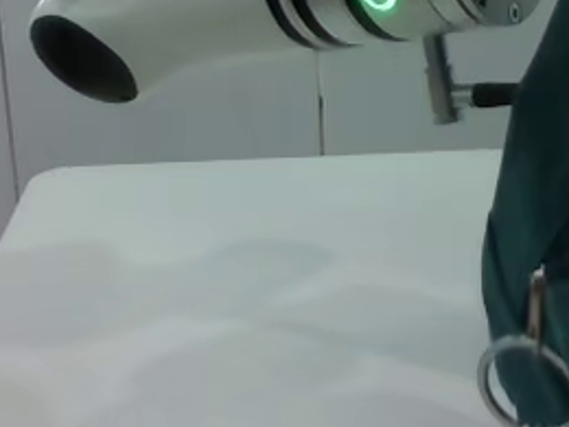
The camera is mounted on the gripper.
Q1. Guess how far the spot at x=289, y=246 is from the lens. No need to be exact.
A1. about 67 cm

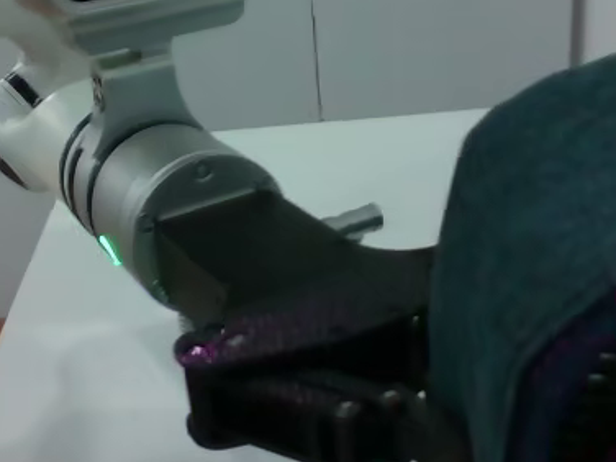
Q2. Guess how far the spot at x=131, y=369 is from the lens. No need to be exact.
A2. about 48 cm

